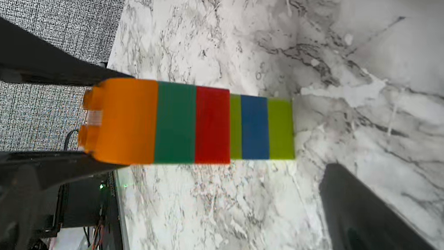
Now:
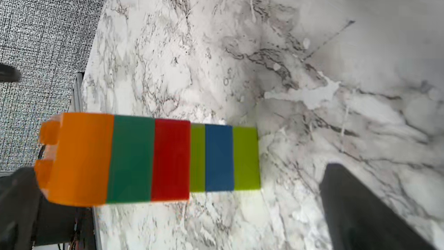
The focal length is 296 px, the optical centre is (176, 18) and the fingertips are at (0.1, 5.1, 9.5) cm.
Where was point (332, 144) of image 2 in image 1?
[378, 143]
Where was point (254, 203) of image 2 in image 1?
[289, 199]
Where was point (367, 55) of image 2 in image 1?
[419, 53]
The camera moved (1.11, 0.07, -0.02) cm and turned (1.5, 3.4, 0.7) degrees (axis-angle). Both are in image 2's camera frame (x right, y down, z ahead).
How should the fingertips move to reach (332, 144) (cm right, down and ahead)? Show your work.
Same point in image 1: (378, 143)
Lens distortion: small
With the camera's turn undone = (378, 143) rotated by (-1.5, -3.4, -0.7) degrees = (357, 145)
Parallax in x = 357 - 332 = 25 px
Pixels from centre = 357 - 176 = 181 px
Depth = (focal length · move right - pixels from centre · move ahead) / parallax = (296 · 1.11 - 181 · (-0.02)) / 25 = (328.56 - (-3.62)) / 25 = 332.18 / 25 = 13.3 cm
Right of the camera ≈ 7.0 cm
Down from the camera ≈ 5.3 cm
From the fingertips = (right, down, depth) - fingertips = (7.0, 5.3, 13.3) - (0.1, 5.1, 9.5) = (6.9, 0.2, 3.8) cm
Would closing now pinch that exact spot? no
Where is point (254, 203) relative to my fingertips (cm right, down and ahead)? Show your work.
Same point in image 1: (289, 199)
Lens distortion: small
With the camera's turn undone = (289, 199) rotated by (-1.5, -3.4, -0.7) degrees = (273, 205)
Parallax in x = 273 - 254 = 19 px
Pixels from centre = 273 - 176 = 97 px
Depth = (focal length · move right - pixels from centre · move ahead) / parallax = (296 · 1.11 - 97 · (-0.02)) / 19 = (328.56 - (-1.94)) / 19 = 330.5 / 19 = 17.4 cm
Right of the camera ≈ 4.6 cm
Down from the camera ≈ 10.2 cm
From the fingertips = (right, down, depth) - fingertips = (4.6, 10.2, 17.4) - (0.1, 5.1, 9.5) = (4.5, 5.1, 7.9) cm
Would closing now pinch that exact spot? no
